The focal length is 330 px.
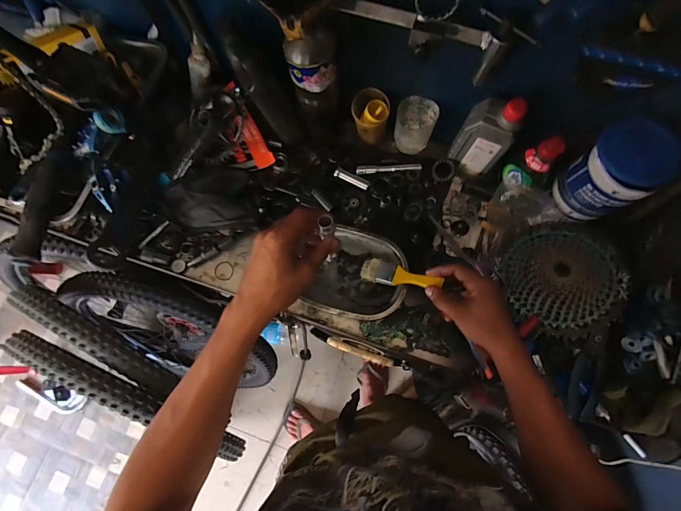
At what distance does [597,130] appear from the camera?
17.98 inches

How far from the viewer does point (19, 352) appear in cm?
75.6

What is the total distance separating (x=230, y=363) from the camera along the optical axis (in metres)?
0.336

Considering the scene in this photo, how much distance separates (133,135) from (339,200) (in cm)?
43.1

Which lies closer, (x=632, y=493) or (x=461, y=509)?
(x=461, y=509)

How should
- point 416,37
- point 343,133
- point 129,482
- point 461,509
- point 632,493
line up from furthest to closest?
point 632,493
point 343,133
point 416,37
point 129,482
point 461,509

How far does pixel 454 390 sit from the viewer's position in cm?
103.2

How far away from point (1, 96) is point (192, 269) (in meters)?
0.393

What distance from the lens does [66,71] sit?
0.433 metres

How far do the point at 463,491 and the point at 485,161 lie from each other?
0.498 metres

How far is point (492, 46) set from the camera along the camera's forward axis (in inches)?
16.88

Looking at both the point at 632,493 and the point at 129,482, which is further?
the point at 632,493

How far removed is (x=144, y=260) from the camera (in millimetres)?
605

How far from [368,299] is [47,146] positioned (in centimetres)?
60.0

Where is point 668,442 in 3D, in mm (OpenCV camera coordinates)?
(484, 275, 482)

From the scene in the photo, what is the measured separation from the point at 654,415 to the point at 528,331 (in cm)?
19.2

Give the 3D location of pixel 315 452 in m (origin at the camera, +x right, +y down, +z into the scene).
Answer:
(-0.038, 0.299, 0.497)

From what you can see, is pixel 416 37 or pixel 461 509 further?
pixel 416 37

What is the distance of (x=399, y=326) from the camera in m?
0.569

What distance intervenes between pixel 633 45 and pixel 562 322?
379 mm

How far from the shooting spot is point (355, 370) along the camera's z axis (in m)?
1.343

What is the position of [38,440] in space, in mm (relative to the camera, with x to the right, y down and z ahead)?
(-1239, 756, 1342)

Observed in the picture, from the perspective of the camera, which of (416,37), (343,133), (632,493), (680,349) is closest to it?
(416,37)
